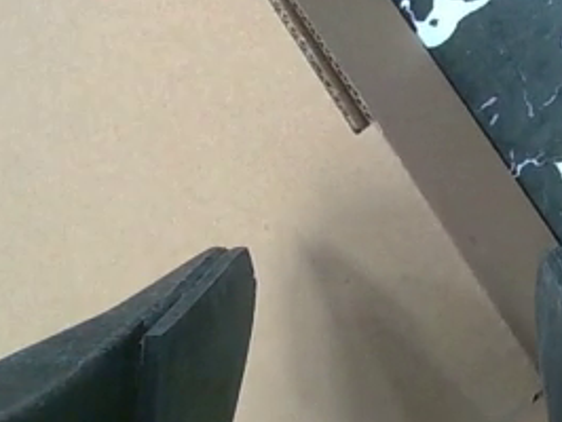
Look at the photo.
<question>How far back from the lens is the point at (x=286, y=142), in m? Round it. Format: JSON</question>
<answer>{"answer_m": 0.18}</answer>
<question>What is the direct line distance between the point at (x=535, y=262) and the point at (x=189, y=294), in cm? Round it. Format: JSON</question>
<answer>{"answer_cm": 9}</answer>
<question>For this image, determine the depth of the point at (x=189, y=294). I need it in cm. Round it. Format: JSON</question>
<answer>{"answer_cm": 12}</answer>
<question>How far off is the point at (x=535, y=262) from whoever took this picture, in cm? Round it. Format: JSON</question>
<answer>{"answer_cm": 18}</answer>
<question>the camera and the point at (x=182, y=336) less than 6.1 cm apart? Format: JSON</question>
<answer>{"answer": false}</answer>
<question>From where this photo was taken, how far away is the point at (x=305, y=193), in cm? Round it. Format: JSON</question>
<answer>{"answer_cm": 17}</answer>
